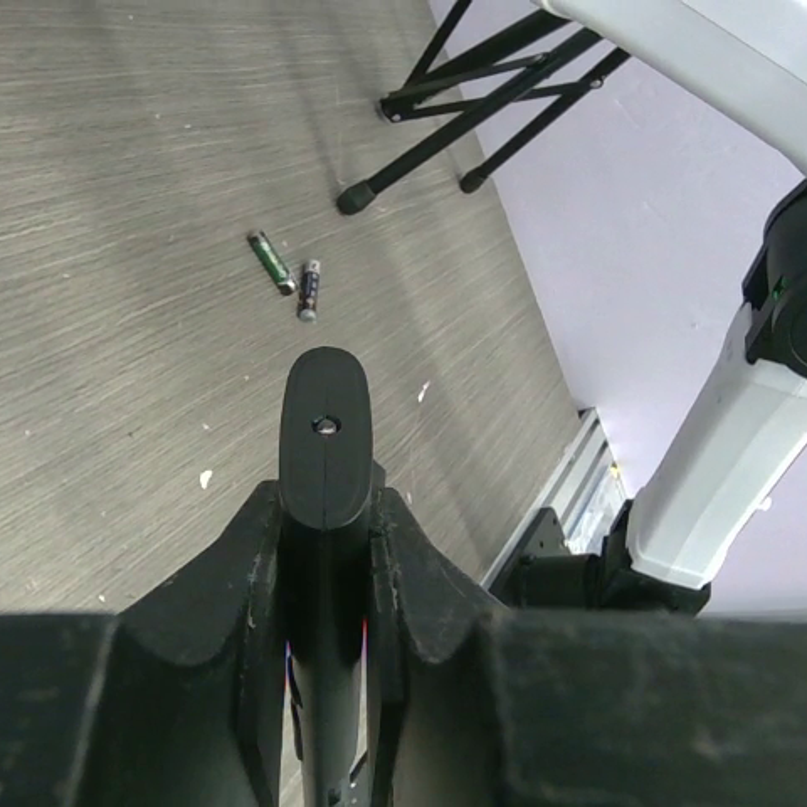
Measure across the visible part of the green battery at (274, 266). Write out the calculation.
True size: about 4.3 cm
Endpoints: (252, 233), (292, 293)
Size in the image = sqrt((292 - 252)^2 + (293 - 233)^2) = 72 px
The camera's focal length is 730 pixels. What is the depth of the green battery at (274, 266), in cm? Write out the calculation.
Distance from the camera = focal length * true size / size in the image = 730 * 4.3 / 72 = 43.6 cm
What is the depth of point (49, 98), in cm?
35.1
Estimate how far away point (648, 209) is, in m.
0.720
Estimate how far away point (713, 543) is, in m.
0.458
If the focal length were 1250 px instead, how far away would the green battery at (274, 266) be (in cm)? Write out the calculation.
Distance from the camera = focal length * true size / size in the image = 1250 * 4.3 / 72 = 74.7 cm
